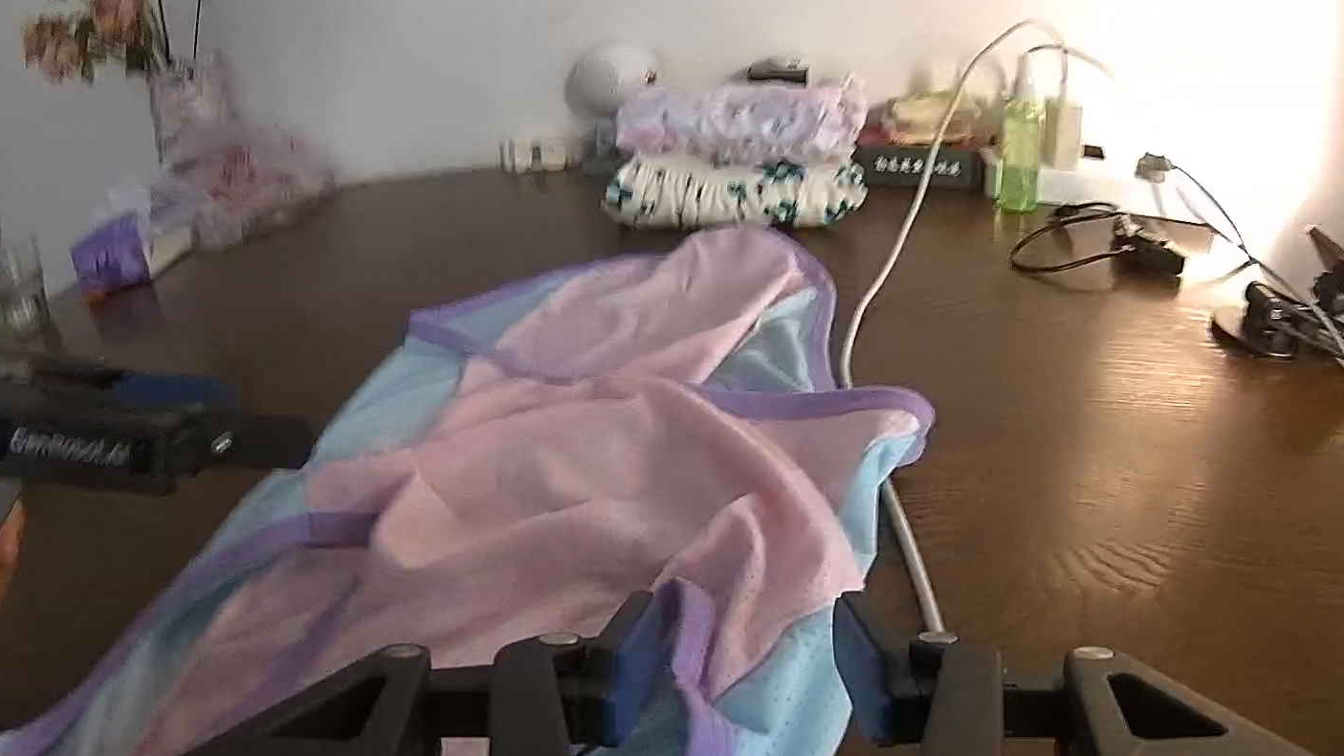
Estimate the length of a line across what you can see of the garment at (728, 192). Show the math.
Actual size ≈ 17.6 cm
Edge pixels: (607, 189), (865, 196)
Apparent size = √((865 − 607)² + (196 − 189)²) = 258 px
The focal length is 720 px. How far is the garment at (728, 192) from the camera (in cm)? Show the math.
Depth = focal length × actual size / apparent size = 720 × 17.6 / 258 = 49.1 cm
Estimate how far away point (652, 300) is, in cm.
37.5
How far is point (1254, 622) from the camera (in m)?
0.183
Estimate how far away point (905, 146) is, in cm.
55.5
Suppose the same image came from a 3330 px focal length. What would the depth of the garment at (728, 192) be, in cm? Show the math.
Depth = focal length × actual size / apparent size = 3330 × 17.6 / 258 = 227.2 cm
